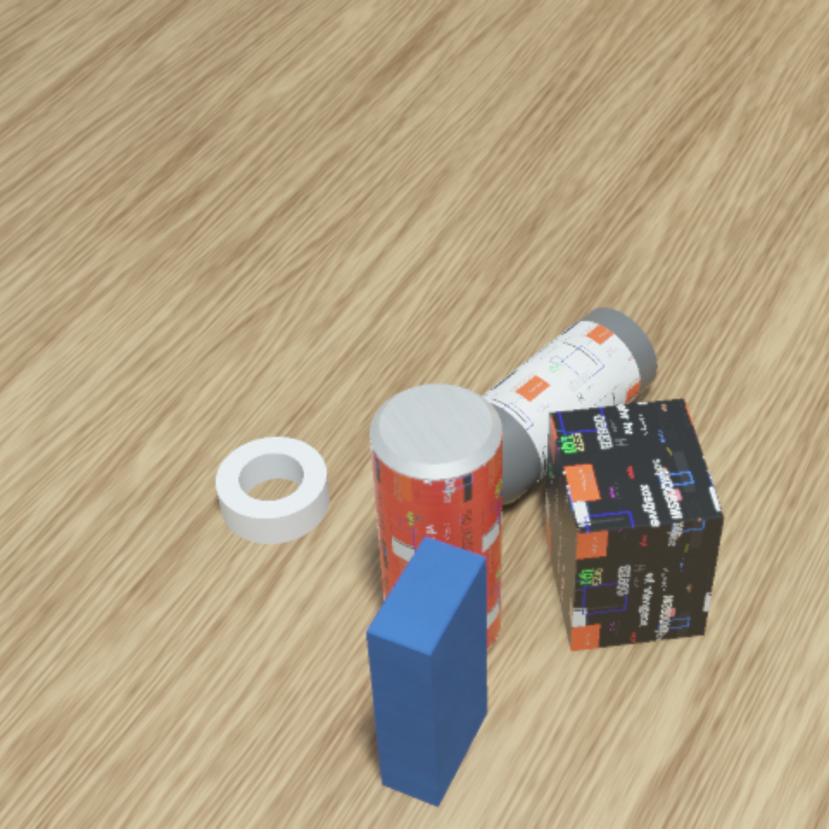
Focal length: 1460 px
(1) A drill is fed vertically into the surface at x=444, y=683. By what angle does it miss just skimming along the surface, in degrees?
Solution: 0
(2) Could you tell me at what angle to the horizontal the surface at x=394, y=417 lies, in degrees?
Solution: 0
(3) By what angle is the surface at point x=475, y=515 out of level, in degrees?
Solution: 90
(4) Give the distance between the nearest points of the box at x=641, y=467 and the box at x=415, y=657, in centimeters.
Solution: 5.0
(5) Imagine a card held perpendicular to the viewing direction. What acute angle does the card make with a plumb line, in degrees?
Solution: 45
